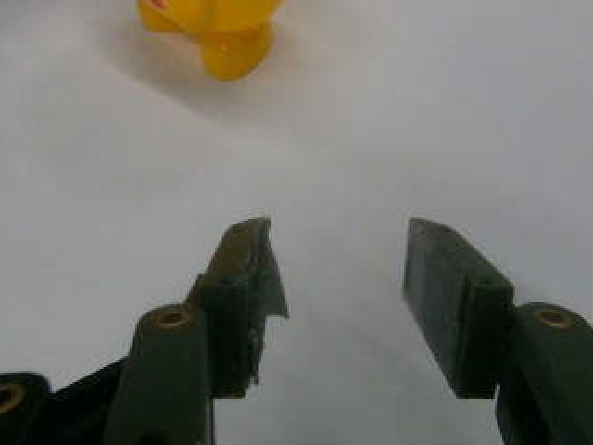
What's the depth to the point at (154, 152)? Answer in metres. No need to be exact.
That's 0.19 m.
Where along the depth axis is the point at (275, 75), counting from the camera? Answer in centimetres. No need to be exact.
It's 21 cm away.
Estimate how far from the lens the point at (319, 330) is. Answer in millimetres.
The point at (319, 330) sits about 148 mm away.
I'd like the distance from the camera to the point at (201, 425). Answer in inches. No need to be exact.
Roughly 2 in from the viewpoint.
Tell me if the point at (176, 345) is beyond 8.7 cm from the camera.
nope
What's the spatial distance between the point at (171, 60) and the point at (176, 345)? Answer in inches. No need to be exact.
~8 in
